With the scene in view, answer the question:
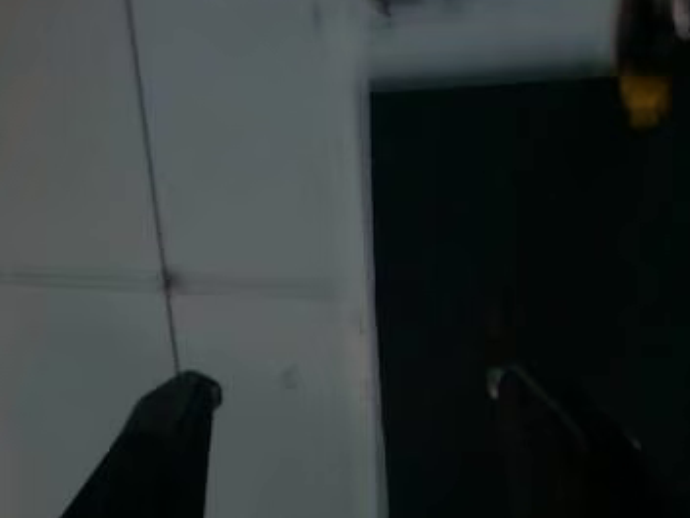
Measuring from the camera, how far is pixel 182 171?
0.595 metres

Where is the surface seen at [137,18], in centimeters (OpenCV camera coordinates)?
(-14.7, -17.0, 56.5)

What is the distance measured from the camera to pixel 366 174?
52.9 cm

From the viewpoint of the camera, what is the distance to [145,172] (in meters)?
0.606

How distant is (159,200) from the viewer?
0.611 metres

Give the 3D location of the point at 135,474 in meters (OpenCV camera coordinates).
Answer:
(-0.021, 0.022, 0.079)

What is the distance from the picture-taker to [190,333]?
2.092 feet

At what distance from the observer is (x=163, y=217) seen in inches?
24.17

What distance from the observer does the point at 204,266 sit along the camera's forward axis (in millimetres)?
615

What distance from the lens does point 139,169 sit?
0.607 m

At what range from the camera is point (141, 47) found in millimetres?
572

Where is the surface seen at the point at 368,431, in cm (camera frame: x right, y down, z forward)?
(1.7, 13.2, 60.8)
